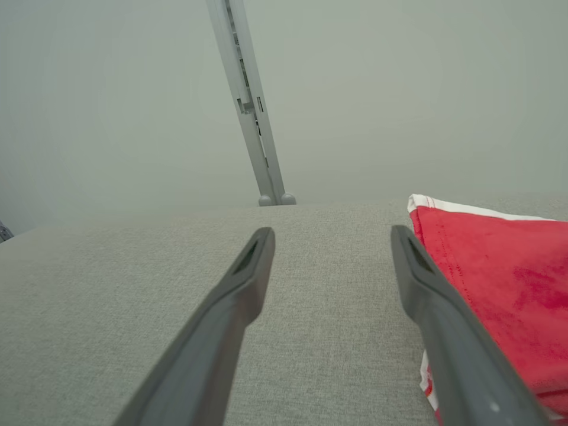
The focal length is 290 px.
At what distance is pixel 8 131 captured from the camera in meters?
0.942

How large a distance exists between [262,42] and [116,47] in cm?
37.1

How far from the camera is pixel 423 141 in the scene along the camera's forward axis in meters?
0.678

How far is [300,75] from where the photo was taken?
2.221 feet

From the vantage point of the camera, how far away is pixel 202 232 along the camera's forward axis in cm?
44.8

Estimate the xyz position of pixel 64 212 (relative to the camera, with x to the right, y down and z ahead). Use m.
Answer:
(-0.731, -0.001, 1.058)

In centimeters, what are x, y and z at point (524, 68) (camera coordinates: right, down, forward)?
(51.5, -31.3, 55.2)

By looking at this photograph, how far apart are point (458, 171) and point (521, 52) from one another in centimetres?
28.3

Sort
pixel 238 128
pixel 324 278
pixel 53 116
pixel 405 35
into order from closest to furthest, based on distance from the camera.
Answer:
1. pixel 324 278
2. pixel 405 35
3. pixel 238 128
4. pixel 53 116

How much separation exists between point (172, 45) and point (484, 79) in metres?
0.723

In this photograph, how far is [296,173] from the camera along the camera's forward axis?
2.638 feet

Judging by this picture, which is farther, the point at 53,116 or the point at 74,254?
the point at 53,116

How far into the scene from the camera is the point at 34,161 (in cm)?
97.7

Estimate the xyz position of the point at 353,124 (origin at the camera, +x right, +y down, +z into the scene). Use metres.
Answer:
(0.172, -0.217, 0.700)

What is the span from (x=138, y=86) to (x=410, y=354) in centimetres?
85.8

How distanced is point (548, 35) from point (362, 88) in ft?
1.287

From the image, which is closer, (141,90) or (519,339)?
(519,339)

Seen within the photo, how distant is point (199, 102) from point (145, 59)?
0.157m

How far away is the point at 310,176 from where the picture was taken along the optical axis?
79.7 centimetres

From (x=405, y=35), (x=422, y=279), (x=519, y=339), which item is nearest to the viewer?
(x=422, y=279)

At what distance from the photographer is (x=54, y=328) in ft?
1.073

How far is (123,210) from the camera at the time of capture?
991 millimetres

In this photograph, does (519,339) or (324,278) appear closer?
(519,339)
